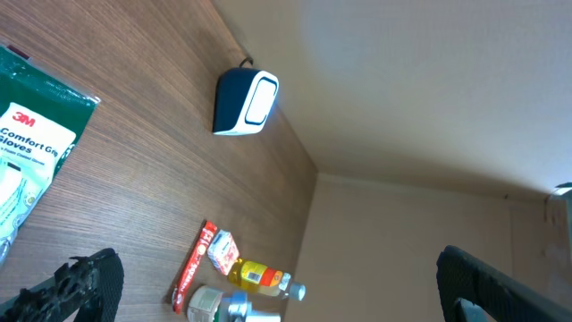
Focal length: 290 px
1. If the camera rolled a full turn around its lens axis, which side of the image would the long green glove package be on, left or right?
left
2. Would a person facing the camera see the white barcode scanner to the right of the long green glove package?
no
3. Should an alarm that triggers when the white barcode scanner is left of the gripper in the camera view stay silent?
no
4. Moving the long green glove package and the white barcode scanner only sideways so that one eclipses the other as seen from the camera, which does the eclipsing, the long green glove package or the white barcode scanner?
the long green glove package
